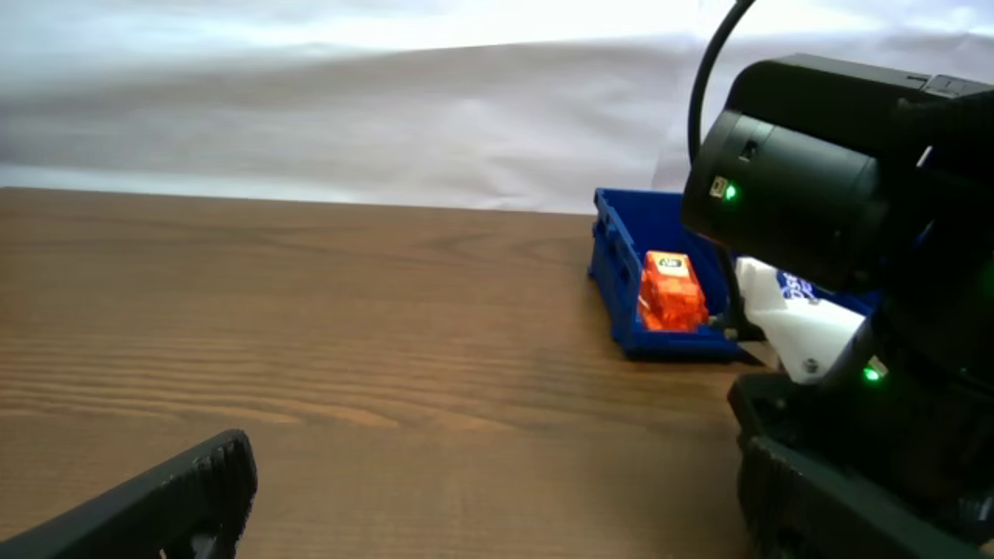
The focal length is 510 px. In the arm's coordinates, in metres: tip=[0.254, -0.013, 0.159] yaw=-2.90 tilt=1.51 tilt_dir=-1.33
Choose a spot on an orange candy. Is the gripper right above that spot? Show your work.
Orange candy: pixel (671, 291)
Where the gripper would land: below the picture
Gap right in the picture ≈ 0.136 m
Gap up in the picture ≈ 0.281 m
Picture right, in the arm's axes = (cos(yaw), sin(yaw)) = (cos(-2.90), sin(-2.90)) = (-0.971, -0.239)
Picture up, in the arm's axes = (-sin(yaw), cos(yaw)) = (0.239, -0.971)
Move = gap right × picture right + gap up × picture up = 0.136 × (-0.971, -0.239) + 0.281 × (0.239, -0.971) = (-0.065, -0.305) m
Goal = tip + move = (0.254, -0.013) + (-0.065, -0.305) = (0.189, -0.318) m
Distance to move = √((-0.065)² + (-0.305)²) = 0.312 m
Lined up (within 0.02 m)? 0.312 ≥ 0.02, so no
